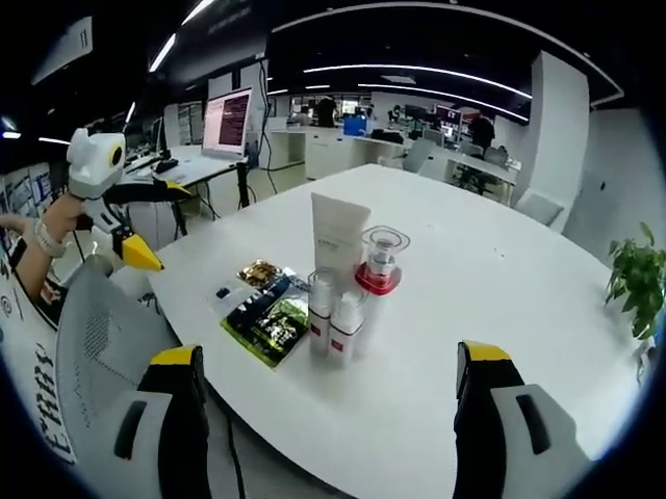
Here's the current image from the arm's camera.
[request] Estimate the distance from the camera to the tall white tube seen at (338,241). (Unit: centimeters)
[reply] about 20.6 cm
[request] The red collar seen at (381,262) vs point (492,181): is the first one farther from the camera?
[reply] no
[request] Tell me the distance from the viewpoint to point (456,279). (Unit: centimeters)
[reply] about 38.3 cm
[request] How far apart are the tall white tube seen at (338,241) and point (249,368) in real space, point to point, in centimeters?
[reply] about 19.3 cm
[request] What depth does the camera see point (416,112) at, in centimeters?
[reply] about 397.1 cm
